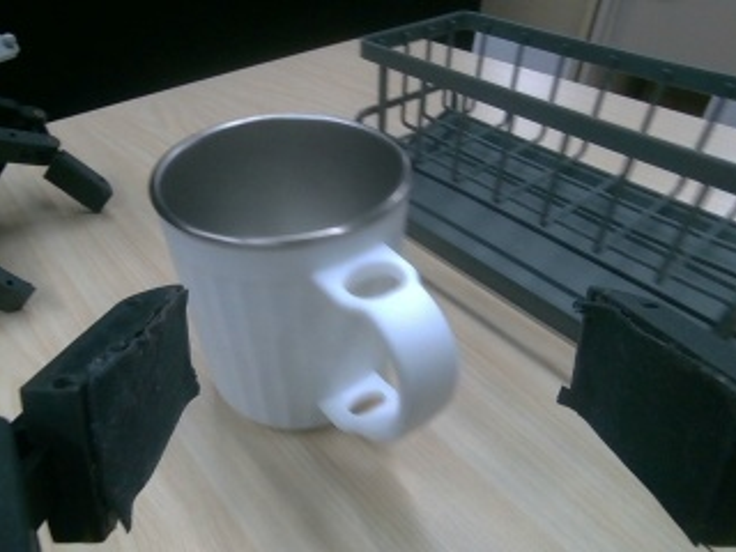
1. Say the depth of the point at <67, 290>. (Unit: cm)
26.5
2. Say the depth of the point at <438, 100>. (Unit: cm)
47.5
3. Say the depth of the point at <355, 399>. (Unit: cm)
18.8
4. Say the depth of the point at <470, 493>. (Unit: cm)
18.9
5. Say the depth of the point at <479, 88>. (Unit: cm)
22.6
6. Say the depth of the point at <424, 447>. (Unit: cm)
20.2
